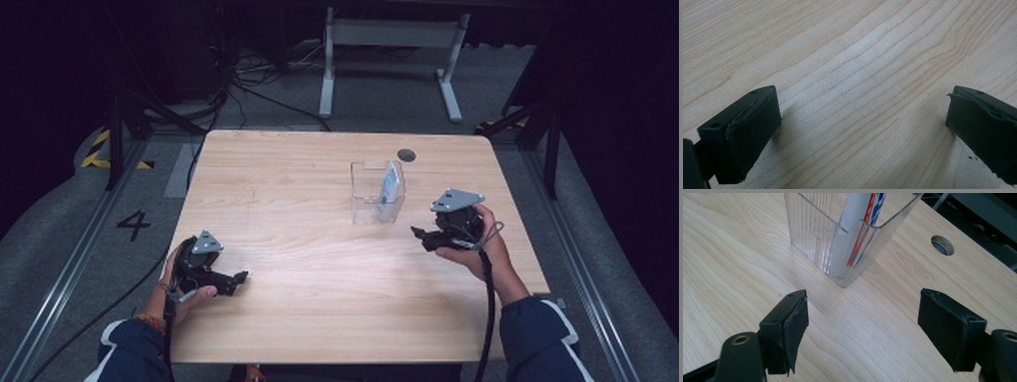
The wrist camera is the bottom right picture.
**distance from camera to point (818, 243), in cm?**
It's roughly 18.5 centimetres from the lens.

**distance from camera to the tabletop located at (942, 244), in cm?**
It's roughly 33.6 centimetres from the lens.

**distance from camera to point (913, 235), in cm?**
It's roughly 31.0 centimetres from the lens.

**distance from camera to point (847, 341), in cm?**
It's roughly 18.7 centimetres from the lens.

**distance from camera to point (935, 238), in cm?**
It's roughly 33.3 centimetres from the lens.

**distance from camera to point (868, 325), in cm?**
It's roughly 20.3 centimetres from the lens.

